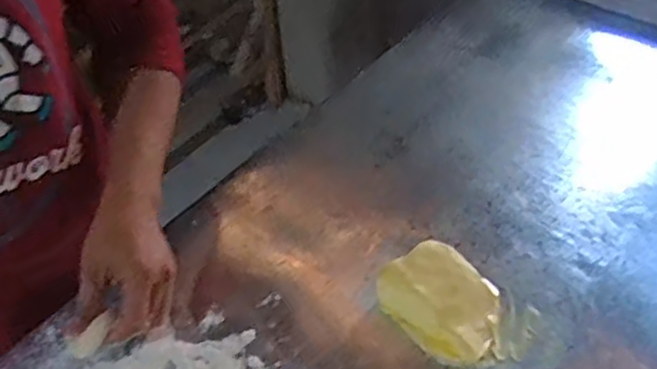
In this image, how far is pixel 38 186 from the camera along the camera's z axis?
0.70m

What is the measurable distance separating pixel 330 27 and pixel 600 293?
4.928 feet

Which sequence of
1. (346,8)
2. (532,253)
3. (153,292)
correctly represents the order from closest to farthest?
(153,292) → (532,253) → (346,8)

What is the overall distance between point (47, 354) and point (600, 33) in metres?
0.88

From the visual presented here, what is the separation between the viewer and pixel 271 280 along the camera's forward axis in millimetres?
688

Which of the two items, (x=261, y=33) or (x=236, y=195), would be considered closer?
(x=236, y=195)

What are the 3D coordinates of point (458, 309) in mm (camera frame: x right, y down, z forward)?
(119, 115, 616)

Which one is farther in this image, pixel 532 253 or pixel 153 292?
pixel 532 253

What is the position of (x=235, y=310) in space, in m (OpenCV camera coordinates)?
(-0.092, 0.125, 0.664)

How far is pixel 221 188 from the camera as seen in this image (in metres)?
0.88

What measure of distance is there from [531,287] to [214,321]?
311 mm

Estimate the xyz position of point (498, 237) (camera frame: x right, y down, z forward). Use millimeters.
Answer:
(178, 56, 703)

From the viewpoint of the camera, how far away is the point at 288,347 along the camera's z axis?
63.6 centimetres

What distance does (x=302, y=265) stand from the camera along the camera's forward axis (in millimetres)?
705

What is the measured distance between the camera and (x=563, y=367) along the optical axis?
1.958ft

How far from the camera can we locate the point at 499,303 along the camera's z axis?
2.097 ft

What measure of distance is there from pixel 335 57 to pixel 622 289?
1499 millimetres

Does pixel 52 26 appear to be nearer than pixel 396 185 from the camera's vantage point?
Yes

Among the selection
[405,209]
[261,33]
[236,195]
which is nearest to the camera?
[405,209]

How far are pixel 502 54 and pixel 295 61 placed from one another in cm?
134.0

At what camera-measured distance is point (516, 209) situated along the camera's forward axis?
0.73 metres

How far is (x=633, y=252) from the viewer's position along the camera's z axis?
67.7 centimetres

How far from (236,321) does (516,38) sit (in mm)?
619
